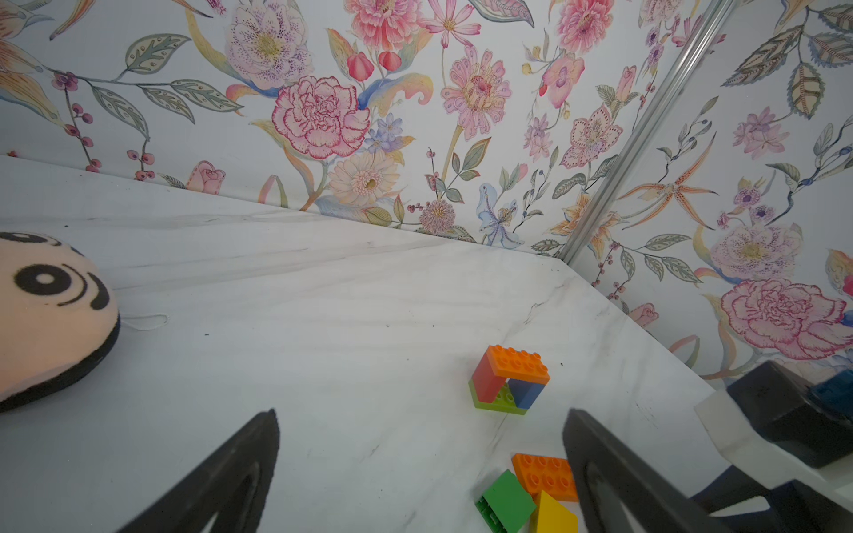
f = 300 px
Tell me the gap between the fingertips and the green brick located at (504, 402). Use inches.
10.5 inches

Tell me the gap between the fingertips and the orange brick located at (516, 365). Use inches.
9.3 inches

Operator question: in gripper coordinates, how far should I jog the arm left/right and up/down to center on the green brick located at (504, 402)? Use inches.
right by 3.5 inches and down by 7.5 inches

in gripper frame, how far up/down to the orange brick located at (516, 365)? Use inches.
down by 5.5 inches

